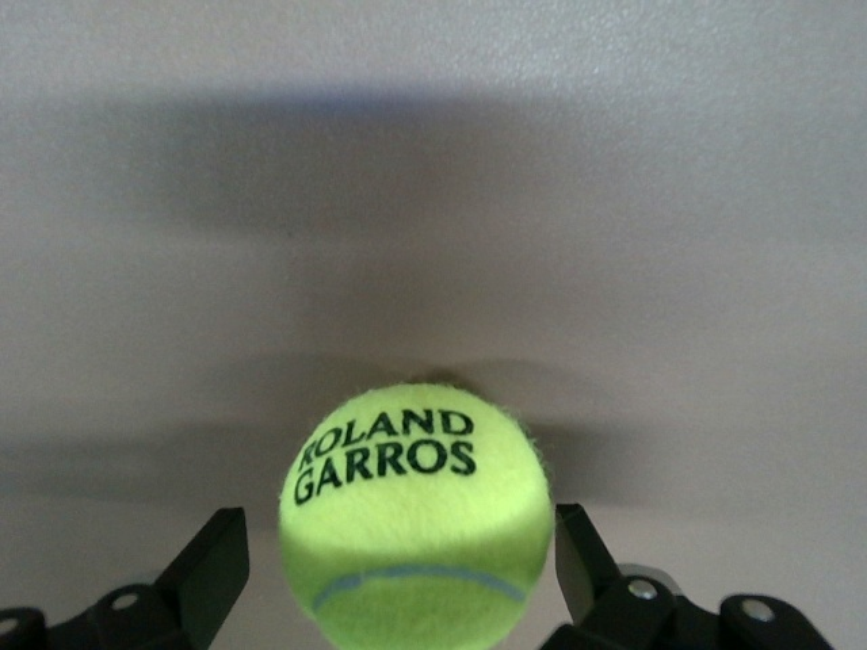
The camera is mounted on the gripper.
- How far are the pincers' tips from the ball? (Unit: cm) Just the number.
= 6
